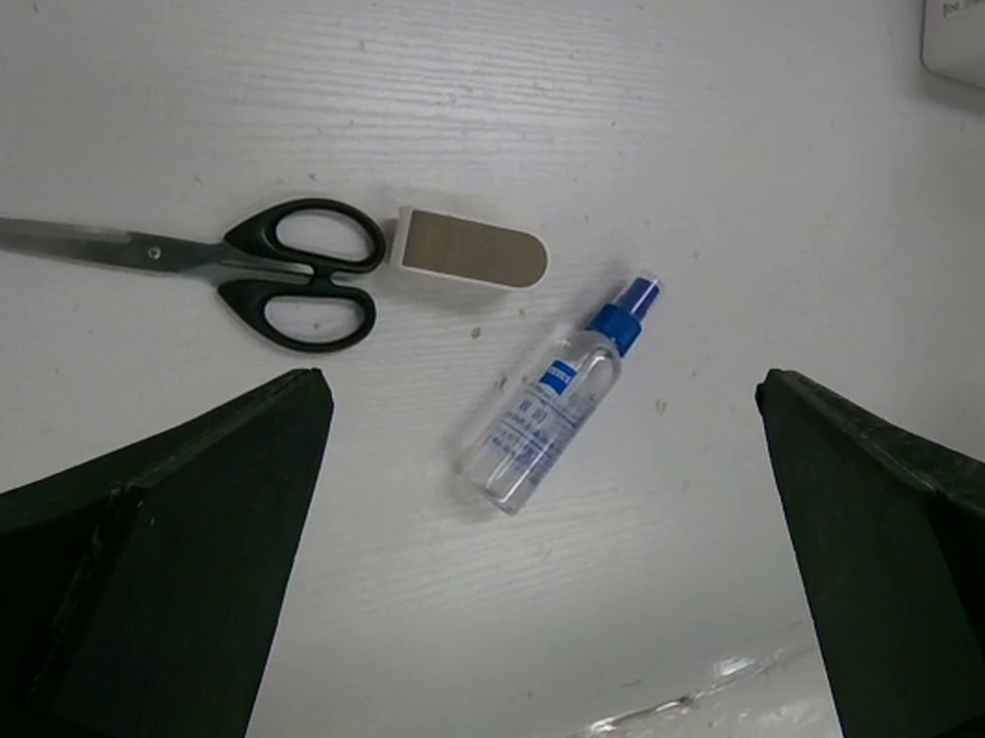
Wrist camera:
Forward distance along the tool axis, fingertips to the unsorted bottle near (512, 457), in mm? Approx. 67 mm.
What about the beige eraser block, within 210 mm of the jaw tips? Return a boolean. True
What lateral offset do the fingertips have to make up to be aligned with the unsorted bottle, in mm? 20 mm to the left.
